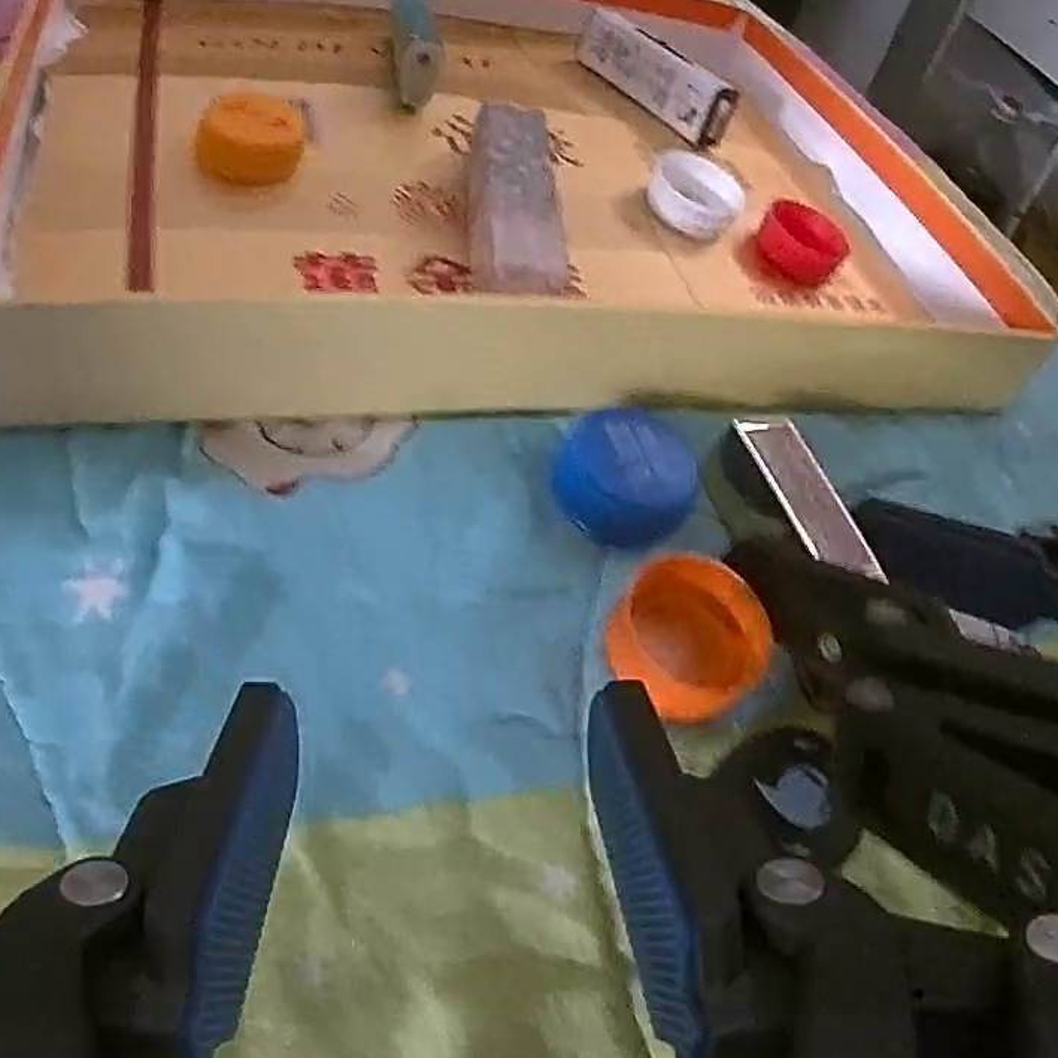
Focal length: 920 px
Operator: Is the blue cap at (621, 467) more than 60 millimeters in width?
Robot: no
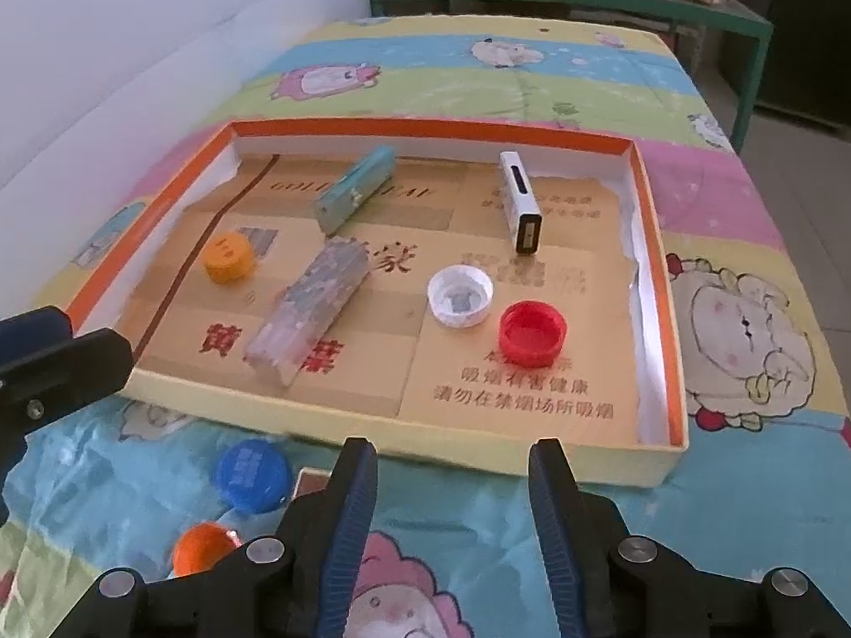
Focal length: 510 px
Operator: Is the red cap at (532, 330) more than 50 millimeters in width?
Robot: no
